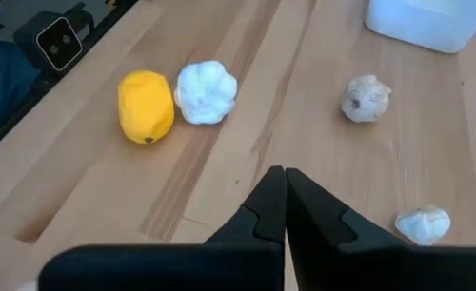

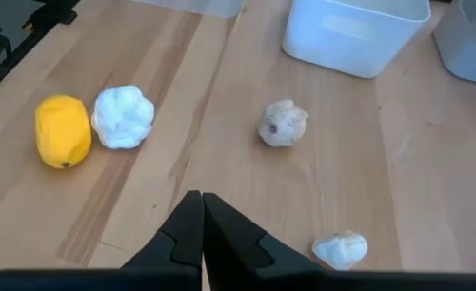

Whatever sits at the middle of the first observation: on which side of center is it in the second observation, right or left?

left

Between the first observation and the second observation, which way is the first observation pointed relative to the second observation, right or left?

left

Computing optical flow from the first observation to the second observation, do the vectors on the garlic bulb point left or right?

left

